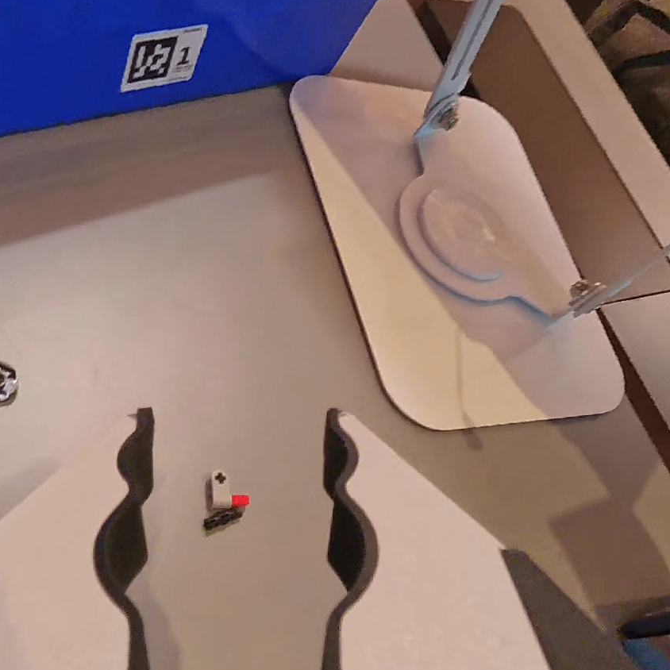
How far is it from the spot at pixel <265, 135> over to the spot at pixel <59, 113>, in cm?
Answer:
Taking depth into account, the spot at pixel <265, 135> and the spot at pixel <59, 113> are 11.3cm apart.
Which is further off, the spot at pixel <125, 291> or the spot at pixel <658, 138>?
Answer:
Measured from the camera, the farther of the spot at pixel <125, 291> and the spot at pixel <658, 138> is the spot at pixel <658, 138>.
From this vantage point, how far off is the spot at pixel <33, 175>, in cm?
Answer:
The distance from the camera to the spot at pixel <33, 175> comes out to 29.3cm.
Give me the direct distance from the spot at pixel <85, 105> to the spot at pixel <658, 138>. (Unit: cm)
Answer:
The direct distance between the spot at pixel <85, 105> and the spot at pixel <658, 138> works out to 254.4cm.
